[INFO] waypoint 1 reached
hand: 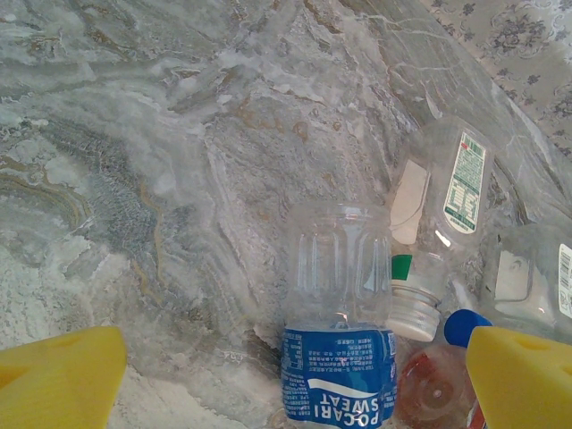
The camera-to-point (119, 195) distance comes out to 201 mm.
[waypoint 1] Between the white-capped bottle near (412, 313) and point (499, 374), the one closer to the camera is point (499, 374).
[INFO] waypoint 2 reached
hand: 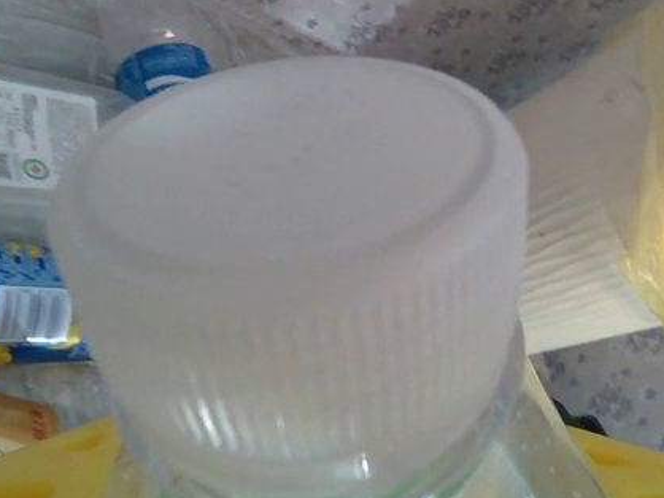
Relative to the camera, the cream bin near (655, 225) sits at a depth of 425 mm.
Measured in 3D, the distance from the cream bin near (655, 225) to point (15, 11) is 448 mm.
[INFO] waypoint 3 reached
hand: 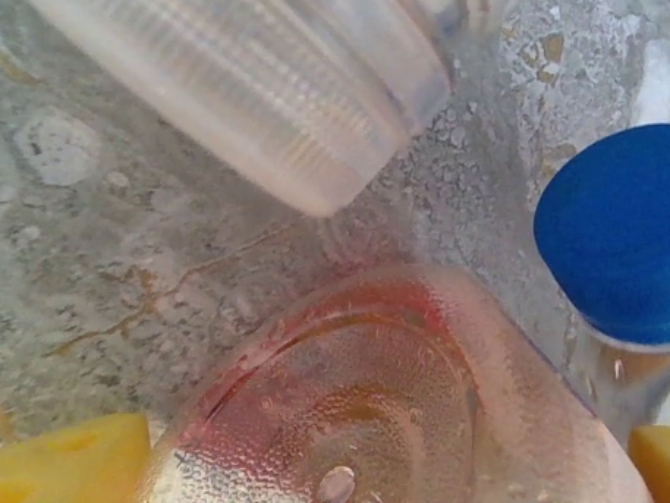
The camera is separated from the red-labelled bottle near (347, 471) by 73 mm.
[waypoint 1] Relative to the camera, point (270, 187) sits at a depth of 245 mm.
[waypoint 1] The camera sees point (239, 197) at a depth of 234 mm.
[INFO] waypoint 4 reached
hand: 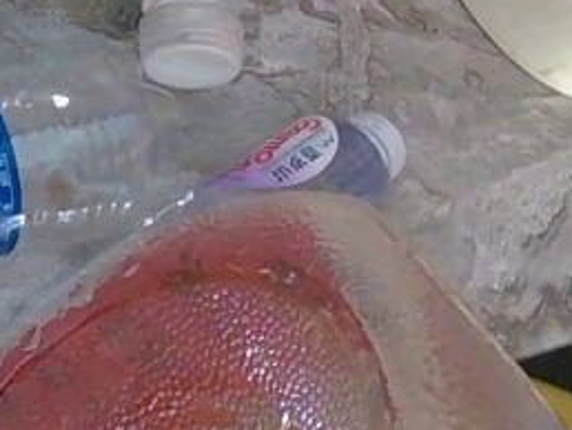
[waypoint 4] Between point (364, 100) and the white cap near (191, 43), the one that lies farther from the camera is point (364, 100).
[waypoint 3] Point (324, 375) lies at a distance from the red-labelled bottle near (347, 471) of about 13 mm.
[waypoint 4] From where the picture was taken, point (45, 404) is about 79 mm away.
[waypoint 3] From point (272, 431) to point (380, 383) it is 16 mm.
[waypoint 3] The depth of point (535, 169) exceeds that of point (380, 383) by 37 mm.
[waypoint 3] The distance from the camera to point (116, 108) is 85 mm.
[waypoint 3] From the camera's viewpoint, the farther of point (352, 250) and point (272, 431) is point (352, 250).
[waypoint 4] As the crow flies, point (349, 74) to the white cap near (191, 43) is 121 mm.
